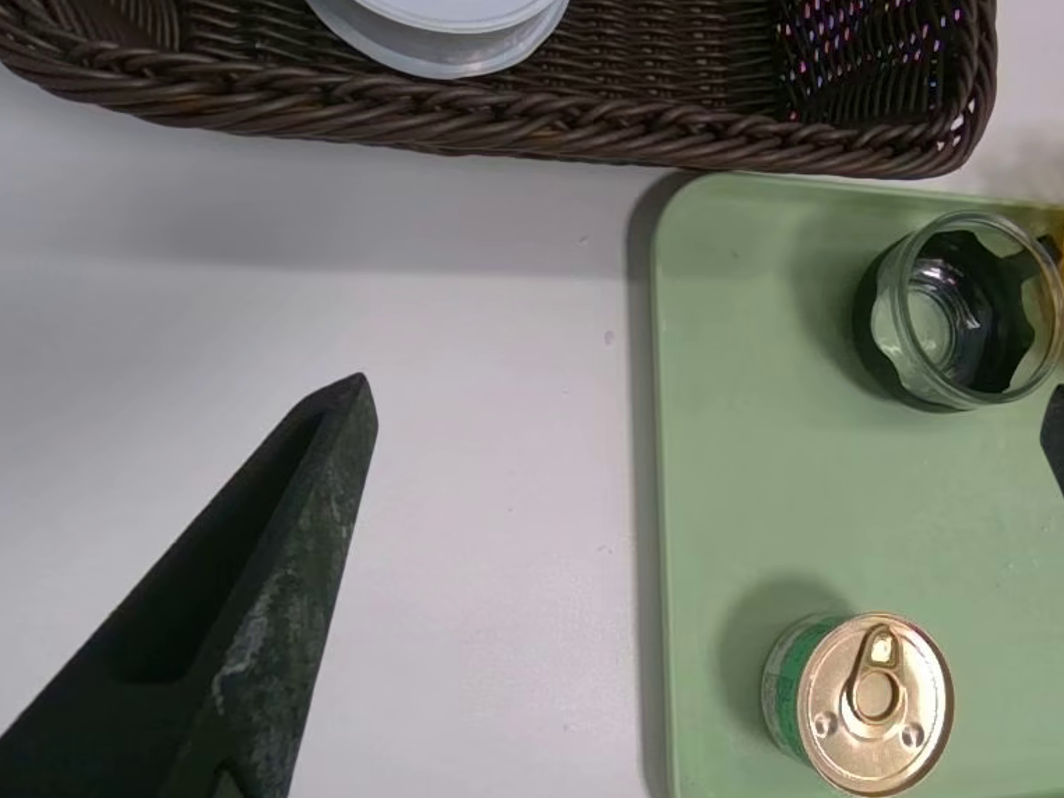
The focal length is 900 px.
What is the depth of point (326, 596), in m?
0.10
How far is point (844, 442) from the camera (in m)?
0.37
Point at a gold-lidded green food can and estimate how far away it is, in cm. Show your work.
Location: (858, 687)
Endpoints: (763, 705), (951, 705)
Size in pixels = 951 - 763 = 188 px
Real size ≈ 7.0 cm
Depth = focal length × real size / size in pixels = 900 × 7.0 / 188 = 33.5 cm
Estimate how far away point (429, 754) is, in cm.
31.5
